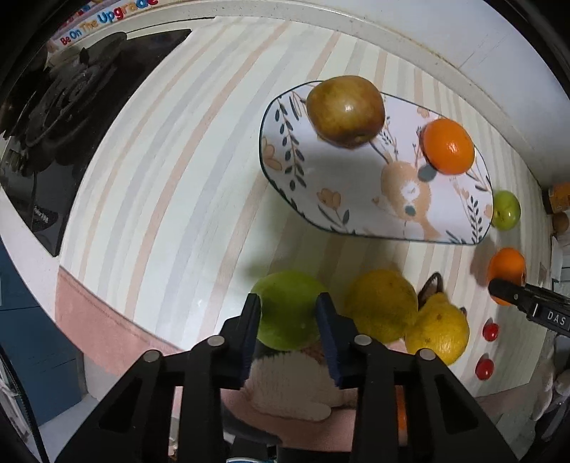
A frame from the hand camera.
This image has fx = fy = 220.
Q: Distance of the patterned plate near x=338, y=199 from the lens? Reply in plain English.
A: About 180 mm from the camera.
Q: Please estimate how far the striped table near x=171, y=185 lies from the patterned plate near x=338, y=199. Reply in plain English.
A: It comes to 153 mm.
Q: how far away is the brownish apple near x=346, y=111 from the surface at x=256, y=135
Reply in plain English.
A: Just about 92 mm.
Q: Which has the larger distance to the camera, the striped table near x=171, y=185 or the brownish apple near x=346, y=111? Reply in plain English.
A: The striped table, I'd say.
